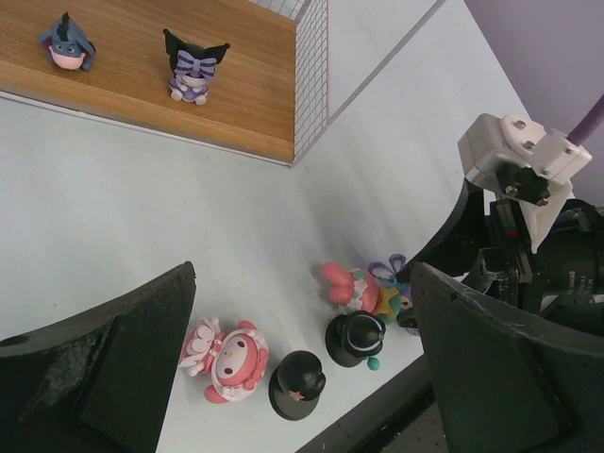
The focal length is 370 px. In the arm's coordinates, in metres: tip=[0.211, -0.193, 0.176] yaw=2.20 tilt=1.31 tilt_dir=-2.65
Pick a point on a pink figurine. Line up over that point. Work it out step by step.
Pink figurine: pixel (233, 358)
Where the gripper would land: (213, 323)
Offset right in the picture ≈ 0.013 m
Offset up in the picture ≈ -0.025 m
Picture right, in the arm's axes = (cos(yaw), sin(yaw)) = (cos(2.20), sin(2.20)) = (-0.589, 0.808)
Picture up, in the arm's axes = (-sin(yaw), cos(yaw)) = (-0.808, -0.589)
Move = offset right · picture right + offset up · picture up = 0.013 · (-0.589, 0.808) + (-0.025) · (-0.808, -0.589) = (0.013, 0.025) m
New position = tip + move = (0.211, -0.193) + (0.013, 0.025) = (0.224, -0.168) m
Length of the move = √(0.013² + 0.025²) = 0.028 m
Lined up before moving (within 0.02 m)? 0.028 ≥ 0.02, so no
